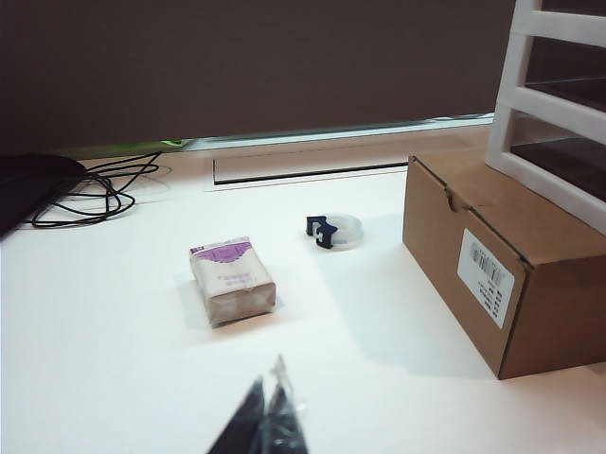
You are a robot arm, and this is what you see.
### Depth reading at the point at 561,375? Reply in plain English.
280 millimetres, roughly.

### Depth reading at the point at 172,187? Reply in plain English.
545 millimetres, roughly.

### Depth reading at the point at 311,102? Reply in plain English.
651 millimetres, roughly.

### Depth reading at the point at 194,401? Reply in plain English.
269 millimetres, roughly.

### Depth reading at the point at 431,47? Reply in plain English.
637 millimetres, roughly.

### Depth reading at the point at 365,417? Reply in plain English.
257 millimetres, roughly.

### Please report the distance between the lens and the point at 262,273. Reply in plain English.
It's about 332 millimetres away.

